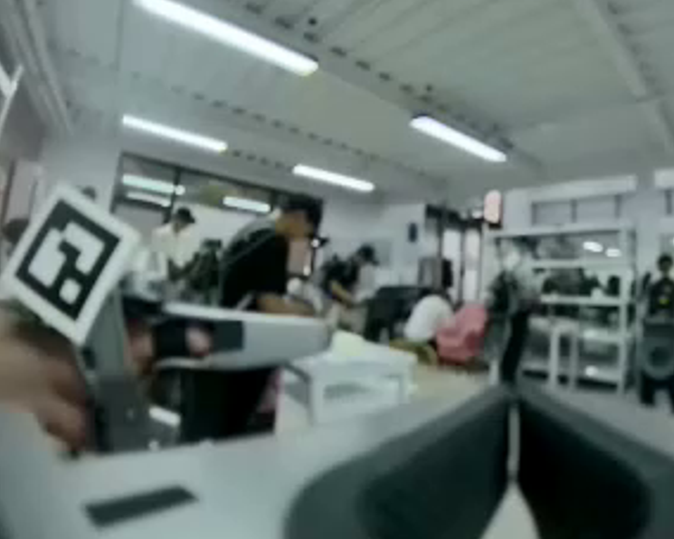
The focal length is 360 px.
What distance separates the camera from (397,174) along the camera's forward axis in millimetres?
5479

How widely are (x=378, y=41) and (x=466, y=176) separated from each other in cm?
353.1

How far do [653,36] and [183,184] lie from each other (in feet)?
21.408

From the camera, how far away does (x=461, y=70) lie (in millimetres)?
2529

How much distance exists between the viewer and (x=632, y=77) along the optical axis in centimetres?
161.4

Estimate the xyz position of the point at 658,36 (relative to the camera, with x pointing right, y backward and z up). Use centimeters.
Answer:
(193.3, -133.4, 155.0)

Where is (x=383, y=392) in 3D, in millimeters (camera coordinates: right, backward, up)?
(217, -1972, -669)

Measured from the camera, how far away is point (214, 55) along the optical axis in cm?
311.1

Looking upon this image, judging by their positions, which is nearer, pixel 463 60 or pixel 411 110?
pixel 463 60

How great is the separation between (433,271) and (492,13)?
599.2cm

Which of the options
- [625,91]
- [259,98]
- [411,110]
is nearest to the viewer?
[625,91]

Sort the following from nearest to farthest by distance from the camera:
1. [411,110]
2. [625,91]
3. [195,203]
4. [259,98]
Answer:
[625,91]
[411,110]
[259,98]
[195,203]

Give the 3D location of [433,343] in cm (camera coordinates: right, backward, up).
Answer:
(123.4, -479.9, -102.3)

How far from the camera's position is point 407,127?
3937 mm

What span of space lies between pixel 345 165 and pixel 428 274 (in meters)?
3.312

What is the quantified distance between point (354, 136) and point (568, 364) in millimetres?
3882

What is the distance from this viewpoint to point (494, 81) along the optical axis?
2561mm

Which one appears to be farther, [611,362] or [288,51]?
[611,362]

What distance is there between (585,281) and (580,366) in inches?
41.55

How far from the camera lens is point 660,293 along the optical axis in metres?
1.904

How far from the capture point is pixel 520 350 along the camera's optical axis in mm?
2980

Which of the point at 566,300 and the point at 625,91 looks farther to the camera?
the point at 566,300

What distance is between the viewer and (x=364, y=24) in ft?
7.449
